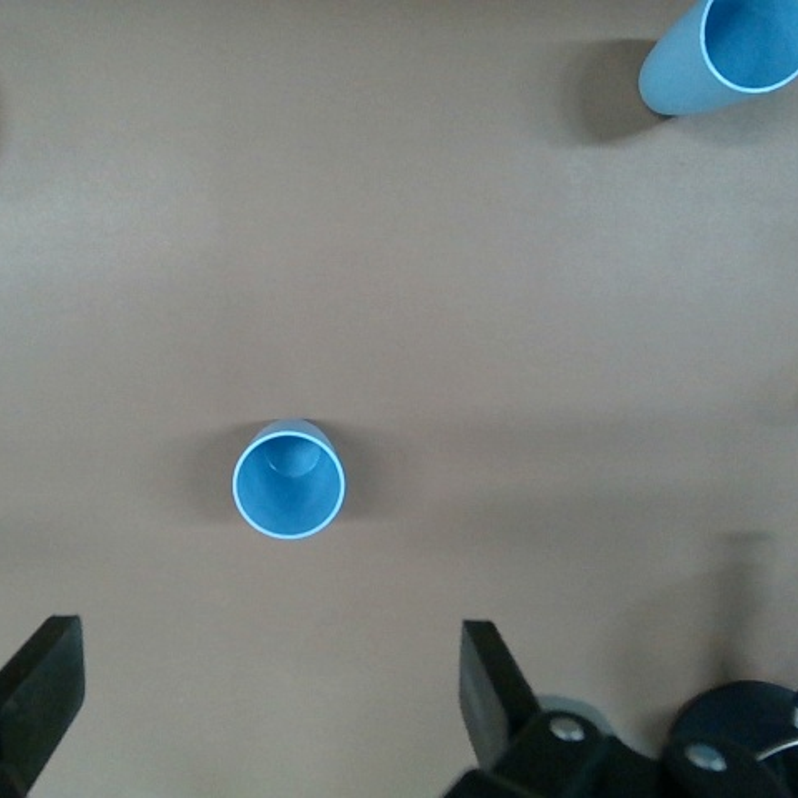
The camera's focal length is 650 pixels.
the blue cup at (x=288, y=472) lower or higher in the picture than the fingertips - Higher.
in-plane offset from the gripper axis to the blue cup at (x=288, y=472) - Left by 1.3 cm, then down by 4.7 cm.
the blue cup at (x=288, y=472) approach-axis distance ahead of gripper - 39.1 cm.
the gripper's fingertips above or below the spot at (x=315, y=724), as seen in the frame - Above.
